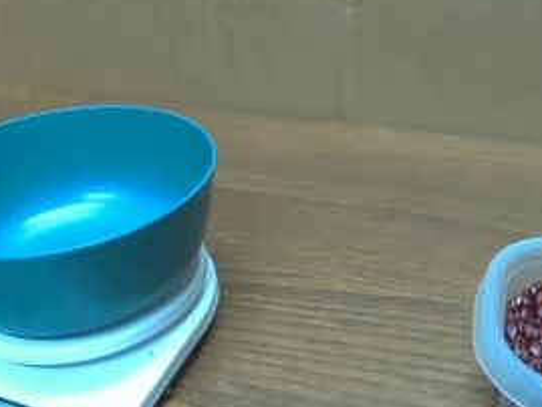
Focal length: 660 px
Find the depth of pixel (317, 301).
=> It's 41.3 cm away.
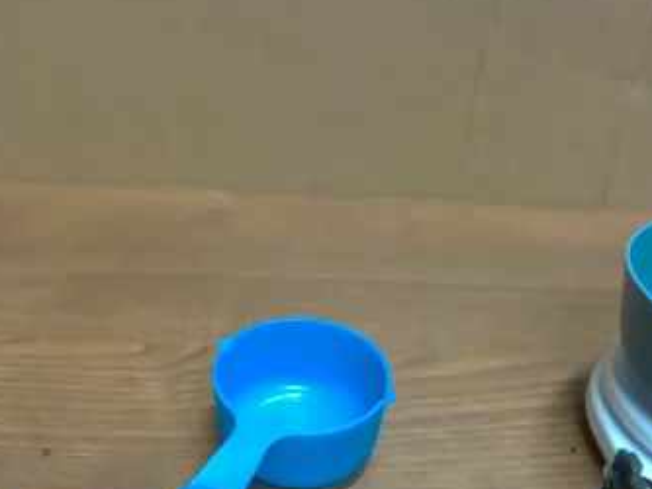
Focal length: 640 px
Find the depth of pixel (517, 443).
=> It's 34.1 cm away.
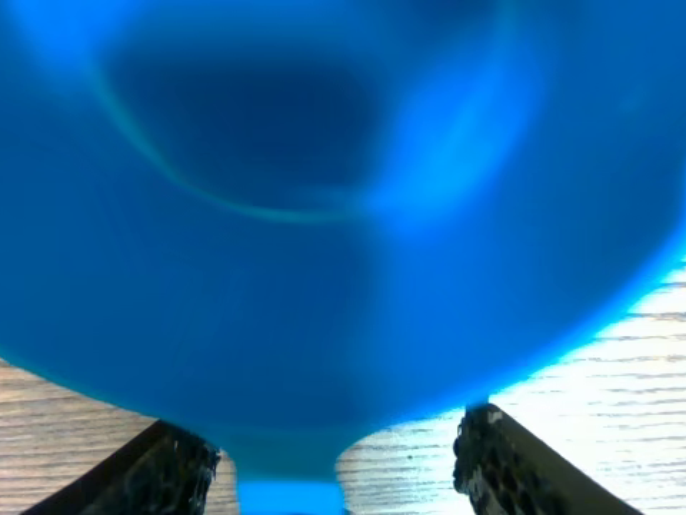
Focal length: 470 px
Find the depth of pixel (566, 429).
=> It's 11.6 cm away.
